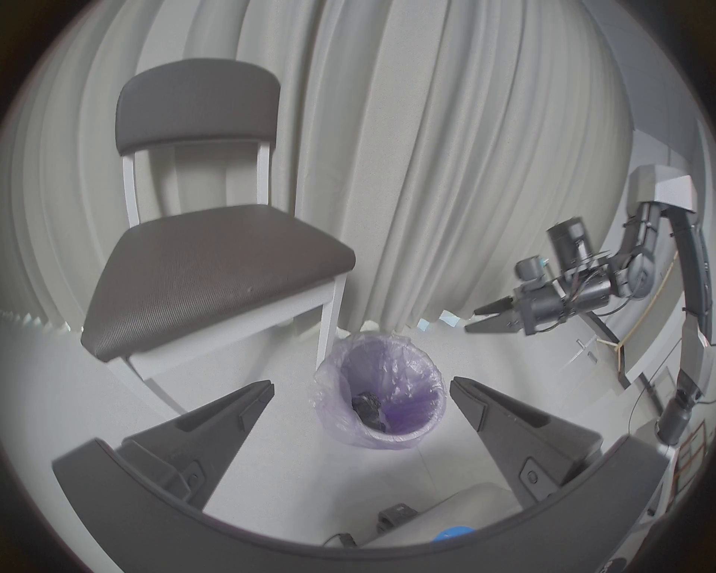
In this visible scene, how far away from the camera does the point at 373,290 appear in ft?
2.19

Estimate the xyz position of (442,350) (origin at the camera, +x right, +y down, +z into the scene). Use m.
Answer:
(0.373, 0.274, 0.781)

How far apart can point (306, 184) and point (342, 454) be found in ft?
2.12

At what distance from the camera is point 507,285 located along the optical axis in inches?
33.25

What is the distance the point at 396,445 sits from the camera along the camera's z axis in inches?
10.49

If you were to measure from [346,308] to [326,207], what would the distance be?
0.34 m

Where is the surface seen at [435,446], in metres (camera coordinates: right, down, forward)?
(0.230, 0.466, 0.441)

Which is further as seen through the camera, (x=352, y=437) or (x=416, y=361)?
(x=416, y=361)

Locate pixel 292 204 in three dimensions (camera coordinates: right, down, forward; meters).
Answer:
(-0.163, -0.211, 0.458)

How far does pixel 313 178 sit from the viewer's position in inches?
14.59

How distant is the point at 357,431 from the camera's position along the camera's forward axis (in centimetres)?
26.8

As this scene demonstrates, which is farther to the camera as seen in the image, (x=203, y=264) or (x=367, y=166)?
(x=367, y=166)

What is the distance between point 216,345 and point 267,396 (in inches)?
6.98

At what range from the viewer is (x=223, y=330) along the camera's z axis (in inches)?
7.87

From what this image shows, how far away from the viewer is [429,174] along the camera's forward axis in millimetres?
454

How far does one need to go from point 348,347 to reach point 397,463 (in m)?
0.36

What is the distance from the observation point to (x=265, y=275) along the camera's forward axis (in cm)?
20.5

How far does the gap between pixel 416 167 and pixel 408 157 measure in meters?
0.09

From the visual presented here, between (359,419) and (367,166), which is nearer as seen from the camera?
(359,419)

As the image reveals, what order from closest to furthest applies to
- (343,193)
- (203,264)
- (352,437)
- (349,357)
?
(203,264) → (352,437) → (349,357) → (343,193)

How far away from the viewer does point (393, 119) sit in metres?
0.35

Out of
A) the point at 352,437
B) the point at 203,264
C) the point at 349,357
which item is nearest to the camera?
the point at 203,264

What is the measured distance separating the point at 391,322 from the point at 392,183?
0.47 meters
